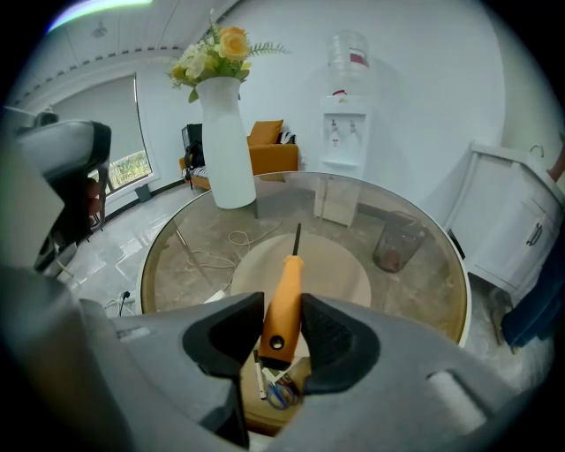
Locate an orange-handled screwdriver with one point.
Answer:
(284, 305)

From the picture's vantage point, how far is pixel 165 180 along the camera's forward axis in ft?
7.139

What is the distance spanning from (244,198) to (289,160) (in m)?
1.082

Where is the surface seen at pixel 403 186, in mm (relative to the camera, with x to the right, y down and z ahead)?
(896, -293, 782)

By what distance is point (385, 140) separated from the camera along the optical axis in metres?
0.716

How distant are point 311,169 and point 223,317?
134.8 centimetres

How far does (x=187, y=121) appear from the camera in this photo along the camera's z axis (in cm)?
197.7

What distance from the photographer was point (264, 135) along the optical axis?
1170mm

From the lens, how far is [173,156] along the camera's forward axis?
2.102 m

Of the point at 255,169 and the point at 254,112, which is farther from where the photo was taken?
the point at 254,112

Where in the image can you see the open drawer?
(275, 391)

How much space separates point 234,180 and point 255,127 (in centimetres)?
145.3

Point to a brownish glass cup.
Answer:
(395, 241)

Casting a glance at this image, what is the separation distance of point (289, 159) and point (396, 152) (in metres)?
0.892

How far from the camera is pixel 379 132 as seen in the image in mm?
713

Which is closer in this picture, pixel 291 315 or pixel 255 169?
pixel 291 315

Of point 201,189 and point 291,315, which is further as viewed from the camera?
point 201,189

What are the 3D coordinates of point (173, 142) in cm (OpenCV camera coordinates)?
(-224.2, -169.1, 197.7)

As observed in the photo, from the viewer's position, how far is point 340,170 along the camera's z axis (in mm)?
774

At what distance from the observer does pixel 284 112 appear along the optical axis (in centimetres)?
107.5
